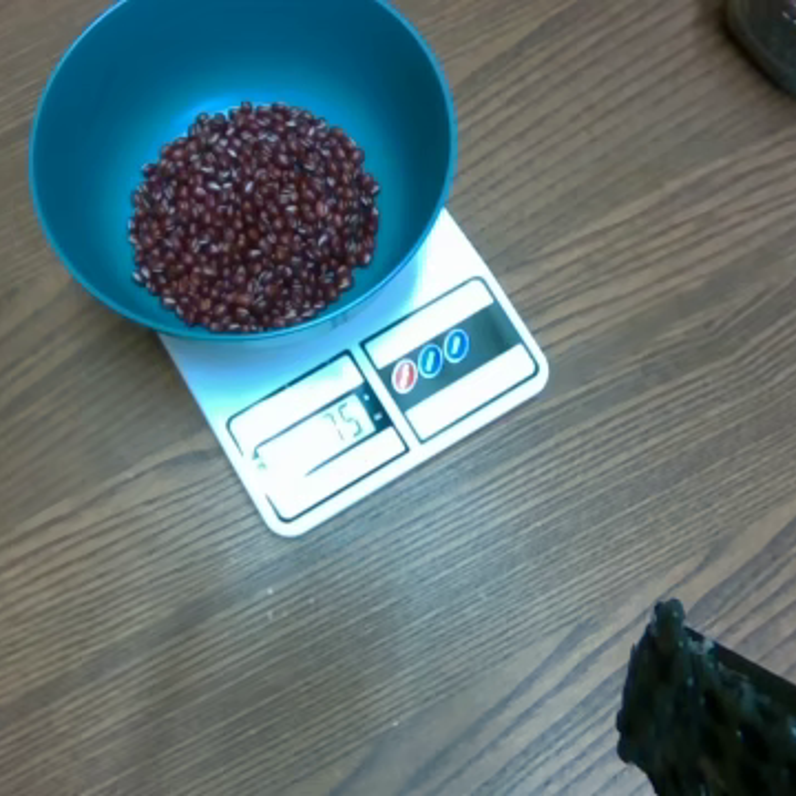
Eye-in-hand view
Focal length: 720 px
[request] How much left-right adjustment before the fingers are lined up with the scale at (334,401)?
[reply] 1.8 cm right
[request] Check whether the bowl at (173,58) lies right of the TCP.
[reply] no
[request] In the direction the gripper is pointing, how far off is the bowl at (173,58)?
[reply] 28.9 cm
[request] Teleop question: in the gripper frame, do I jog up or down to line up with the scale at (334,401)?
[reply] down
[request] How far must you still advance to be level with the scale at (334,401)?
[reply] 23.1 cm
